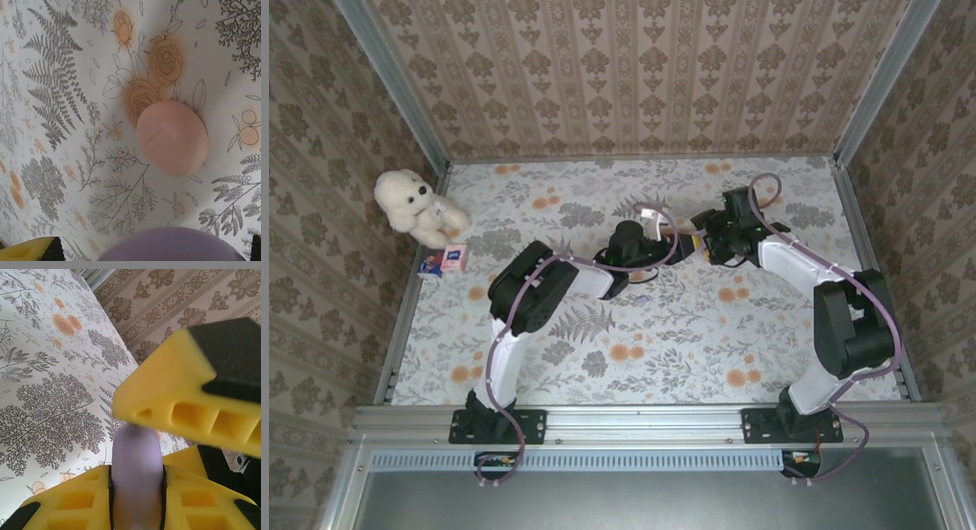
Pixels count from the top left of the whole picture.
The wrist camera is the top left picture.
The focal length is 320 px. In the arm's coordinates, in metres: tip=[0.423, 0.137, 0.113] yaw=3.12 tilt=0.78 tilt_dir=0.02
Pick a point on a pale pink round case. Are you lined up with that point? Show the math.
Pale pink round case: at (173, 138)
Where the gripper would land if lowered straight down: (157, 250)
Error right in the picture ≈ -0.058 m, after correcting for the viewing angle (in raw pixels, the point is right of the landing spot)
Error up in the picture ≈ -0.013 m, after correcting for the viewing angle (in raw pixels, the point is above the landing spot)
Picture right, in the arm's axes = (cos(yaw), sin(yaw)) = (cos(3.12), sin(3.12)) = (-1.000, 0.022)
Picture up, in the arm's axes = (-sin(yaw), cos(yaw)) = (-0.022, -1.000)
Move = error right × picture right + error up × picture up = -0.058 × (-1.000, 0.022) + (-0.013) × (-0.022, -1.000) = (0.058, 0.012) m
Goal = tip + move = (0.423, 0.137) + (0.058, 0.012) = (0.481, 0.149) m
Distance to move = √(0.058² + 0.012²) = 0.059 m
Lined up (within 0.02 m)? 0.059 ≥ 0.02, so no
